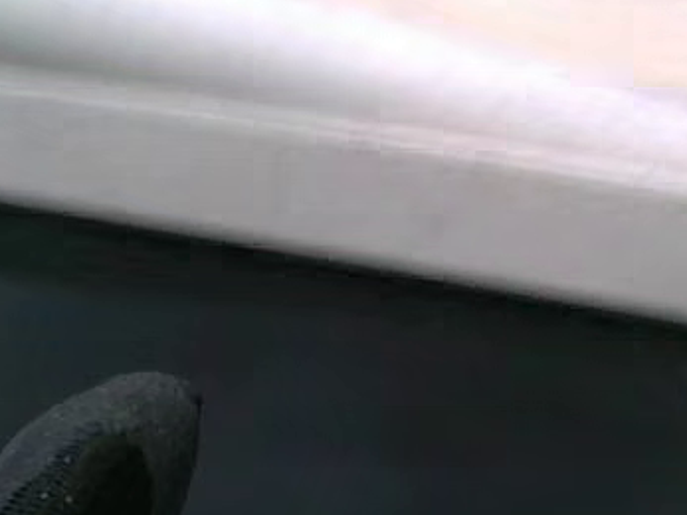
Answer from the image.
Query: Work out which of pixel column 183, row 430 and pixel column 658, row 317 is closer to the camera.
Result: Pixel column 183, row 430, it seems.
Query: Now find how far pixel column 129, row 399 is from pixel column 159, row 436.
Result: Approximately 5 mm.
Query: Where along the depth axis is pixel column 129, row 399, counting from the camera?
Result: It's 85 mm away.
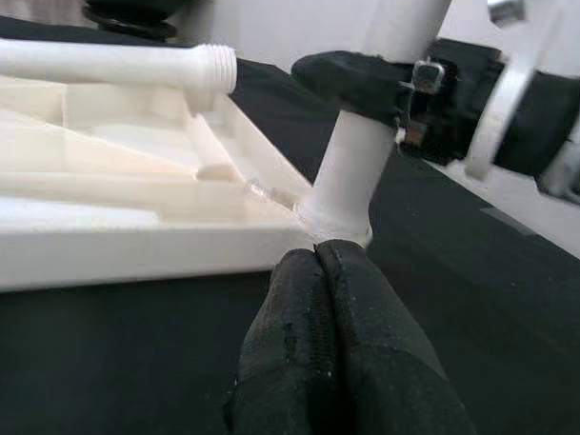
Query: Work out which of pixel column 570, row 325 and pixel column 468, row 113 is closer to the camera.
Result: Pixel column 468, row 113, it seems.
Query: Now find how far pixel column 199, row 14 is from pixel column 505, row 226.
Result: Approximately 941 mm.
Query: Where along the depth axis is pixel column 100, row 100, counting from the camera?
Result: It's 353 mm away.
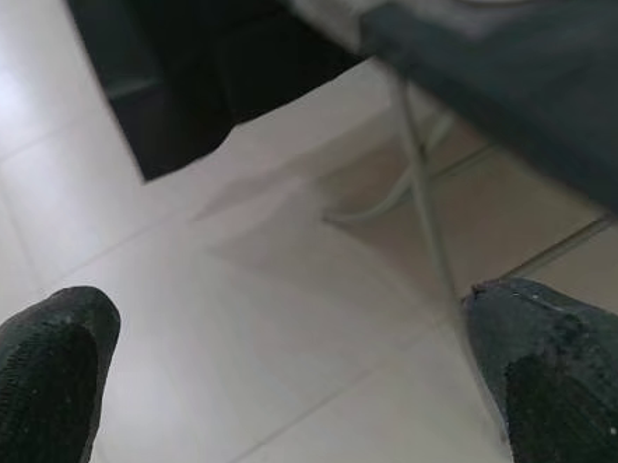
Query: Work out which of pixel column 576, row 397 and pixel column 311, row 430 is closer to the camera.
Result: Pixel column 576, row 397, it seems.
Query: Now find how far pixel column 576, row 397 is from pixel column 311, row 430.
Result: Approximately 851 mm.
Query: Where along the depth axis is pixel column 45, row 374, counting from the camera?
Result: It's 70 mm away.
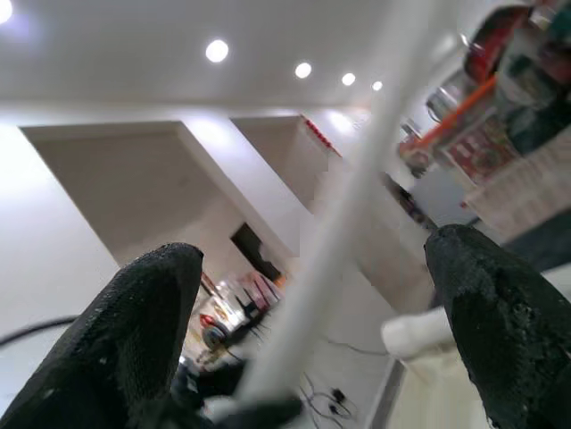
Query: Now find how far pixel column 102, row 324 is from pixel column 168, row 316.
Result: Approximately 17 mm.
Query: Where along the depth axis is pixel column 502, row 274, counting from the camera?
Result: It's 68 mm away.
